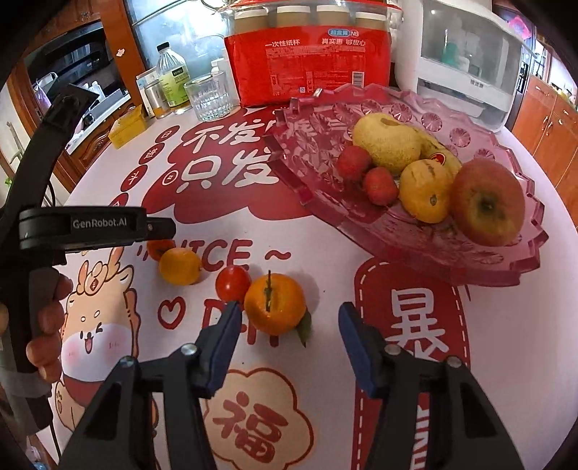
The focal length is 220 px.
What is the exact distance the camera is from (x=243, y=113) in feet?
1.106

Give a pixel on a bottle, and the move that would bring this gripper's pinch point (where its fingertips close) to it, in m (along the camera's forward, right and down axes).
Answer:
(173, 83), offset (0.209, -0.260, -0.406)

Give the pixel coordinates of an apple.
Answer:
(487, 203)

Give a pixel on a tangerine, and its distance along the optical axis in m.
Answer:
(275, 303), 0.124 m

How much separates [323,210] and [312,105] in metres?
0.161

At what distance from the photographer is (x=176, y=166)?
0.895 ft

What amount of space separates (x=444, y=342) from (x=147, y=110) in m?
0.747

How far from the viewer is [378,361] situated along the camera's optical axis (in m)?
0.071

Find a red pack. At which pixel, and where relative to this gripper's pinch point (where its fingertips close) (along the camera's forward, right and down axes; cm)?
(307, 62), offset (13.1, 2.7, -33.7)

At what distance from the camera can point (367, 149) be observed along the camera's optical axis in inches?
7.03

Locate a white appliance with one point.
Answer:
[462, 62]

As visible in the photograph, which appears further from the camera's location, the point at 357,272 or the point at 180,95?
the point at 180,95

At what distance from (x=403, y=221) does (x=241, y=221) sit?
147 mm

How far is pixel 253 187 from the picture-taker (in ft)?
0.738

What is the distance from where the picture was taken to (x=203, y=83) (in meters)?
0.289

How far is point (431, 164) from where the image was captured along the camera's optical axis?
0.140 metres

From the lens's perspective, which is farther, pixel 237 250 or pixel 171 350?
pixel 237 250

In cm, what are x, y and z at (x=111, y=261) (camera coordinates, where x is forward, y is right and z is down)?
(19.7, -20.9, 1.5)

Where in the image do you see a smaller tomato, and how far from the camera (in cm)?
(232, 283), 14.7 cm

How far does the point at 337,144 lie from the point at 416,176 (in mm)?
100

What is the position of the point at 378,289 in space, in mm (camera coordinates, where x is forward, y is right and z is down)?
(153, 66, 31)

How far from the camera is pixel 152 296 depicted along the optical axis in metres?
0.170

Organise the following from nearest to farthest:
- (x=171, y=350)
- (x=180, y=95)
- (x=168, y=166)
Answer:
(x=171, y=350) < (x=168, y=166) < (x=180, y=95)
